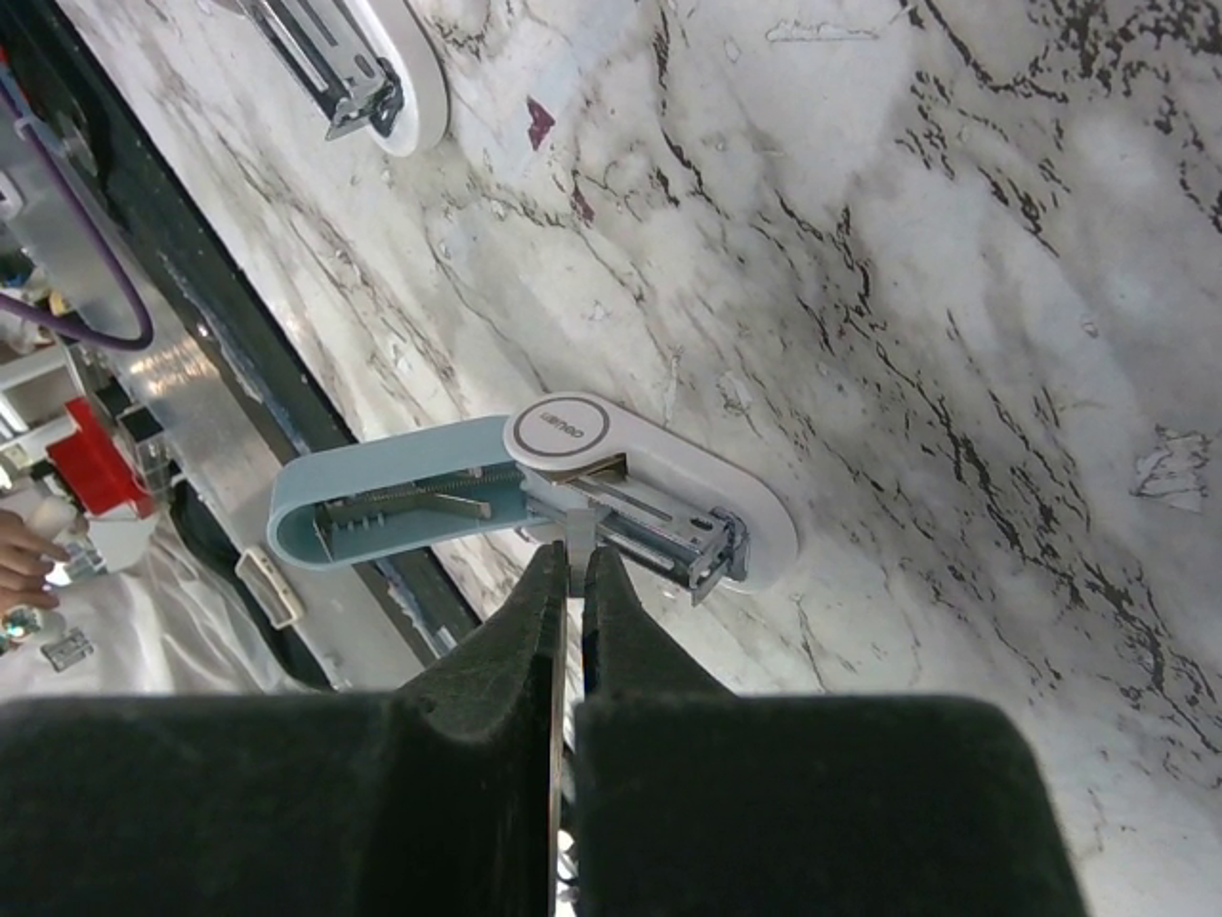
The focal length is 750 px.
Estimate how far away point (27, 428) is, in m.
1.934
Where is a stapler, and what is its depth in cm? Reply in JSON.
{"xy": [579, 472], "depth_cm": 15.8}
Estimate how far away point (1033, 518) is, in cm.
10.9
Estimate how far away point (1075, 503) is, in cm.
10.3
